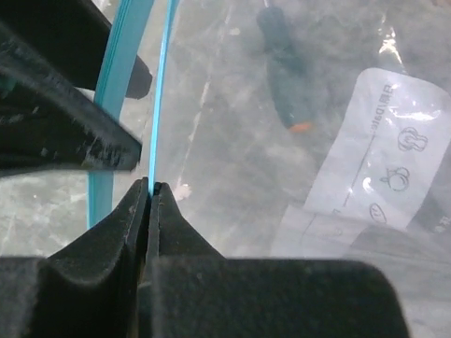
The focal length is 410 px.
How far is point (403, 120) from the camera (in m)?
0.256
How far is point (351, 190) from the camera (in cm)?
26.4
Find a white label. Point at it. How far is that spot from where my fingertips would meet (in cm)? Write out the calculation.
Where the fingertips would meet: at (151, 189), depth ≈ 14.9 cm
White label: at (373, 182), depth ≈ 25.9 cm
Forward = object depth - fingertip depth = 25.9 - 14.9 = 11.0 cm
Right of the fingertips ≈ 13.8 cm
Down from the fingertips ≈ 1.0 cm
Total distance = √(forward² + right² + down²) = √(11.0² + 13.8² + 1.0²) = 17.7 cm
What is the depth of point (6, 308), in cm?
3.1
